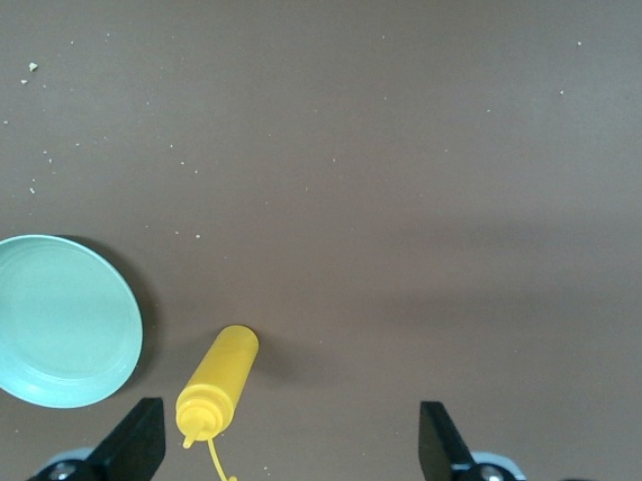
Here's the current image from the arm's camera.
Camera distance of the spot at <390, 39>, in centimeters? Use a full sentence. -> Relative to the camera, the spot at <390, 39> sits at a depth of 41.8 centimeters.
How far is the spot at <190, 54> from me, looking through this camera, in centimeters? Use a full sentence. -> In this image, the depth of the spot at <190, 54> is roughly 42.5 centimeters.
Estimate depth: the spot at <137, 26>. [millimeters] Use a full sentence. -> The camera is separated from the spot at <137, 26> by 421 millimeters.
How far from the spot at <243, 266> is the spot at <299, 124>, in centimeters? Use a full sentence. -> A string stretched from the spot at <299, 124> to the spot at <243, 266> would measure 16.0 centimeters.
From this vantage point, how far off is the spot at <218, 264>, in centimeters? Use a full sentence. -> The spot at <218, 264> is at a depth of 46.7 centimeters.
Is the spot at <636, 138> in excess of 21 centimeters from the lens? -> Yes
